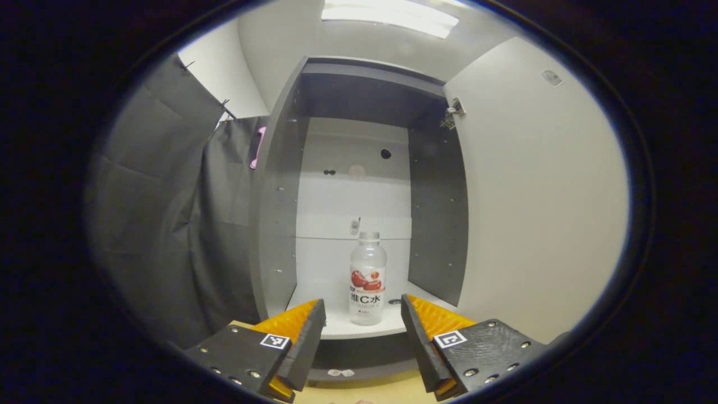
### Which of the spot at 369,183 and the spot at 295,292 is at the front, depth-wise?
spot at 295,292

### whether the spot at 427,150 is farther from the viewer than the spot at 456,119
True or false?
true

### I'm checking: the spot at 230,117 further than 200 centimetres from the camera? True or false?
false

